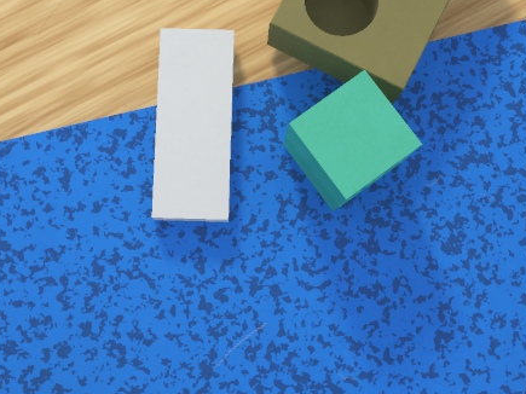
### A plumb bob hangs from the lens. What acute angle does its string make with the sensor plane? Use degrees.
81

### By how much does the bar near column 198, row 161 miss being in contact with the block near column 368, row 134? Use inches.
0.8

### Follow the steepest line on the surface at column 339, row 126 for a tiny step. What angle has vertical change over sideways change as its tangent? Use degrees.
0

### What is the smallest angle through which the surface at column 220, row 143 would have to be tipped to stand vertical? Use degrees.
90

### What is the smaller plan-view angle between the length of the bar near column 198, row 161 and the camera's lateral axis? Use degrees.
89

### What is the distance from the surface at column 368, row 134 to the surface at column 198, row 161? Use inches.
2.6

